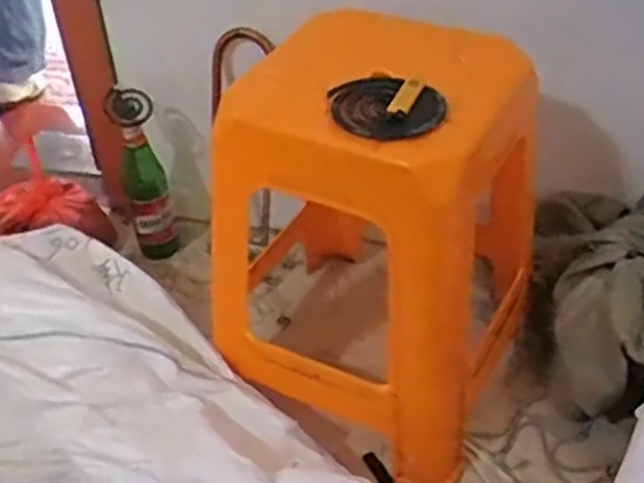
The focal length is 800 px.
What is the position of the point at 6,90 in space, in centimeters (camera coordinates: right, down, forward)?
(-73.3, -35.0, 187.6)

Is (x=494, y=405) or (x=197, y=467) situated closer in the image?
(x=197, y=467)

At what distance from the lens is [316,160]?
0.823m

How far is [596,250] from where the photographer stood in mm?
1194

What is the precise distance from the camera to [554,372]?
1.201 m

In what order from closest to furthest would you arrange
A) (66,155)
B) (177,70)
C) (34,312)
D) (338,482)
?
(338,482)
(34,312)
(177,70)
(66,155)

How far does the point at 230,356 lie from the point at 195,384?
0.274 feet

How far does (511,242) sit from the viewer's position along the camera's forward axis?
1.168 metres

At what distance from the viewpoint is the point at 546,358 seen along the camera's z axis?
1199mm

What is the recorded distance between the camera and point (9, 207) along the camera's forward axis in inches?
55.18

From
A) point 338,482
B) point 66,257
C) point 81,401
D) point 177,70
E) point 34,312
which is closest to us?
point 338,482

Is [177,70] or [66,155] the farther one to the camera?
[66,155]

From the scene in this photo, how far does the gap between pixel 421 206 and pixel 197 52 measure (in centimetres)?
67.4

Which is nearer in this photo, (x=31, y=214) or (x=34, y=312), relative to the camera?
(x=34, y=312)

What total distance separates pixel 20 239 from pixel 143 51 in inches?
14.20

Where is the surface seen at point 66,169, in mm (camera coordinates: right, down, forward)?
(-531, -148, 1663)

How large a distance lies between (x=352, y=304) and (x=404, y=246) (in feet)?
1.595

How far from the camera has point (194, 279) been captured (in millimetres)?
1397

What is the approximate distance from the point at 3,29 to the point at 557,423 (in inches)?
56.69

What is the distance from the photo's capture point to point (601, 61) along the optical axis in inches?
57.16

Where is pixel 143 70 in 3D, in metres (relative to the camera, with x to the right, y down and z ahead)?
(-0.290, -0.276, 1.312)

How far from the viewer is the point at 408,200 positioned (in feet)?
2.588

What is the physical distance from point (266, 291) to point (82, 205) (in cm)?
37.0
